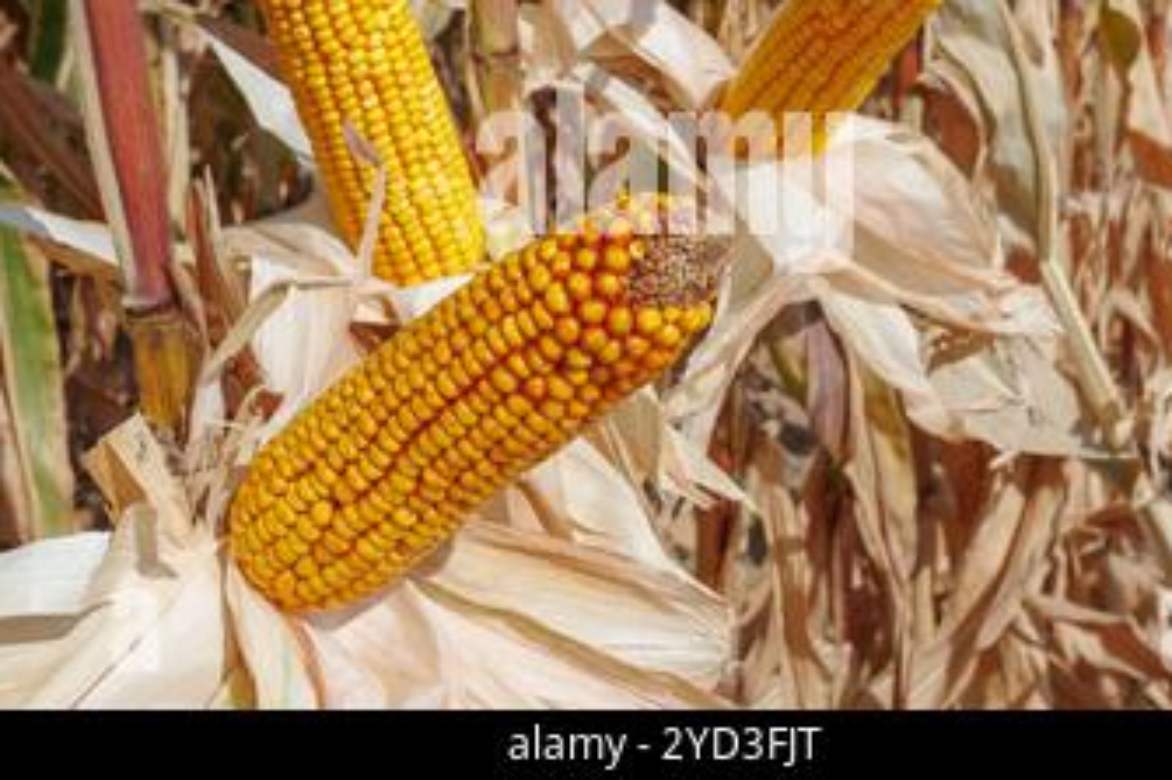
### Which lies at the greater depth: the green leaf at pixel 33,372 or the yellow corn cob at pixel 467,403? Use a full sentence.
Out of the green leaf at pixel 33,372 and the yellow corn cob at pixel 467,403, the one further from the camera is the green leaf.

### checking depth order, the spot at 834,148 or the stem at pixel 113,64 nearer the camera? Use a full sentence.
Of the spot at 834,148 and the stem at pixel 113,64, the lower depth value goes to the stem at pixel 113,64.

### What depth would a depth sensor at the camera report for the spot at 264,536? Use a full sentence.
The estimated depth of the spot at 264,536 from the camera is 77.3 centimeters.

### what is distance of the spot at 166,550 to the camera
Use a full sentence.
Relative to the camera, the spot at 166,550 sits at a depth of 76.8 centimeters.

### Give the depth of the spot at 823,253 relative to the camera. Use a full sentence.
In camera coordinates, the spot at 823,253 has a depth of 100.6 centimeters.

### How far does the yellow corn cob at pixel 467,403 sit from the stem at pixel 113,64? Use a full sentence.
The segment joining the stem at pixel 113,64 and the yellow corn cob at pixel 467,403 has a length of 15.5 centimeters.

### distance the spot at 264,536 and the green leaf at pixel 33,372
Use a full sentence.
The direct distance between the spot at 264,536 and the green leaf at pixel 33,372 works out to 29.4 centimeters.

